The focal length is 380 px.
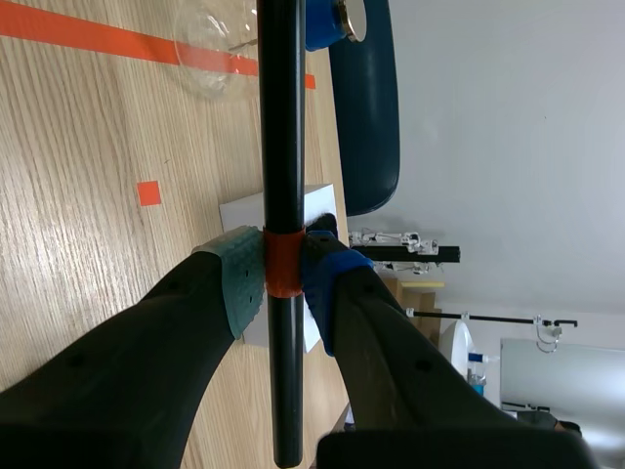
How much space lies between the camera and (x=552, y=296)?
230.8cm

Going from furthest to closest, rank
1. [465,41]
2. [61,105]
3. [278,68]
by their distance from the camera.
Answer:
1. [465,41]
2. [61,105]
3. [278,68]

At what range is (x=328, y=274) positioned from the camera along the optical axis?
99 mm

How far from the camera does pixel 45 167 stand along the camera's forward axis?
23.7cm

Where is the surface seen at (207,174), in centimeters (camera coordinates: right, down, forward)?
(-10.6, -5.5, 36.6)

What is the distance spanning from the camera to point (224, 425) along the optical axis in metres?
0.386

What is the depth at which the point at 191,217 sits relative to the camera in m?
0.349

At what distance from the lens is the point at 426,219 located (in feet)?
6.395

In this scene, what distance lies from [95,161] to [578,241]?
207.5 cm

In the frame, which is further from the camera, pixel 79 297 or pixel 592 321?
pixel 592 321

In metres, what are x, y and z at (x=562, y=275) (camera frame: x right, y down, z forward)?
(1.339, 0.235, 2.079)

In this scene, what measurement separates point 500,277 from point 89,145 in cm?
236.2

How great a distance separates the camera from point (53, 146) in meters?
0.241

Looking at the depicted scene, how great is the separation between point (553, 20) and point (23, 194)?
1.292 metres

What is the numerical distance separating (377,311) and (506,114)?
4.760 feet

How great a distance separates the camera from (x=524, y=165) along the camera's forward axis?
4.840 ft

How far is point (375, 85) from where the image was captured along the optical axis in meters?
0.663

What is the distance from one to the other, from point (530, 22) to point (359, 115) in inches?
30.01

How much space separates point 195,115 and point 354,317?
12.59 inches

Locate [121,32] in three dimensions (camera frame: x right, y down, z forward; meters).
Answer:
(-0.148, -0.150, 0.283)

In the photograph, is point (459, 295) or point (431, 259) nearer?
point (431, 259)

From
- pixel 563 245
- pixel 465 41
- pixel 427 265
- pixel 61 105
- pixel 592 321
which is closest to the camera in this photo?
pixel 61 105

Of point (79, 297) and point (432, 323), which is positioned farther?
point (432, 323)
